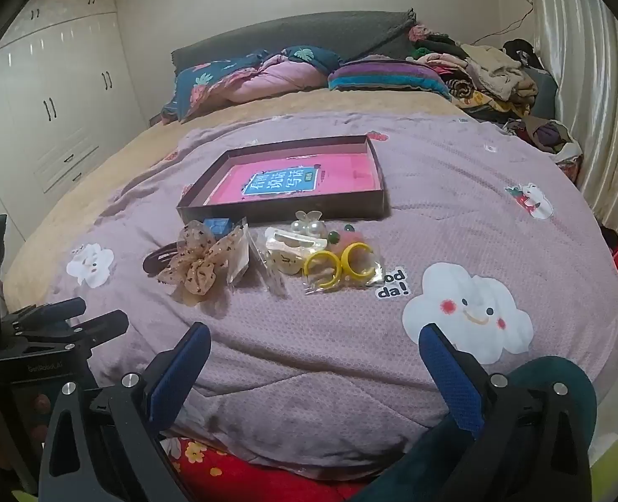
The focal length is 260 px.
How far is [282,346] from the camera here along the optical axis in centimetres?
21.9

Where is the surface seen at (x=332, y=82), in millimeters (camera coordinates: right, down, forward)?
(114, -866, 1106)

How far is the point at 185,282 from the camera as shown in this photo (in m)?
0.243

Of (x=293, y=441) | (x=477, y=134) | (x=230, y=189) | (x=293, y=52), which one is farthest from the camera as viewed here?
(x=293, y=52)

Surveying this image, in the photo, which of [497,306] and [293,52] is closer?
[497,306]

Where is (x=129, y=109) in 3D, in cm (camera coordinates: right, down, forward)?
(-200.1, -157.7, 199.8)

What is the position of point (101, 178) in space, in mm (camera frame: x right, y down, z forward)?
(-919, -322, 822)

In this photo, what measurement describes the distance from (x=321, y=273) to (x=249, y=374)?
12.5 cm

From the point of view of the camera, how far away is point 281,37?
61.24 inches

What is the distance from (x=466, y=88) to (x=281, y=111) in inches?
49.17

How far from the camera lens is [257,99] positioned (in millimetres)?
1240

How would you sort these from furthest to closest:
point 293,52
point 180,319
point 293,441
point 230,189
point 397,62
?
point 293,52 → point 397,62 → point 230,189 → point 180,319 → point 293,441

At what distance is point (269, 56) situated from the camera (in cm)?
118.9

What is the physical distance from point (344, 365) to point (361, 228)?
0.170 metres

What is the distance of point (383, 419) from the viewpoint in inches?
7.28

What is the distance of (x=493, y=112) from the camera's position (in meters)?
1.174

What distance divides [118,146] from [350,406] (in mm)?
2971

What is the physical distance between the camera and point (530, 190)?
1.016ft

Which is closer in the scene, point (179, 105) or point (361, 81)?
point (361, 81)

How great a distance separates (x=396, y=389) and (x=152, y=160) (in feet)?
3.203

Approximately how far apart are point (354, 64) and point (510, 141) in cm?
96.1

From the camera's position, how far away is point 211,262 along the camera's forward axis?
0.876ft

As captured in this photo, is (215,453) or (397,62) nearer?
(215,453)
